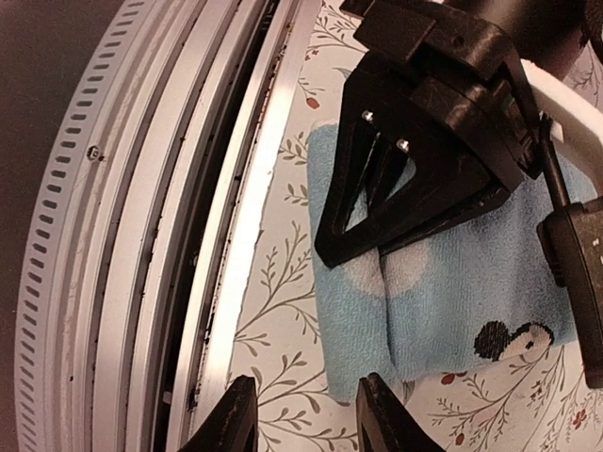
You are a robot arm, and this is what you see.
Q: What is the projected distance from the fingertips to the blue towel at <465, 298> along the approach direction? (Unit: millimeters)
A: 43 mm.
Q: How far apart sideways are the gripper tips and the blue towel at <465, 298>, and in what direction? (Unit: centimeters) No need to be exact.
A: 7 cm right.
